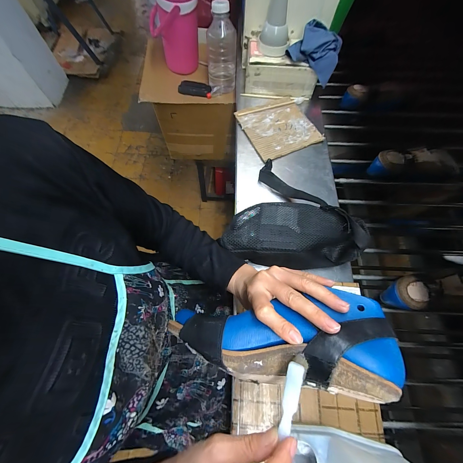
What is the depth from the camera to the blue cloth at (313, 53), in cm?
56.1
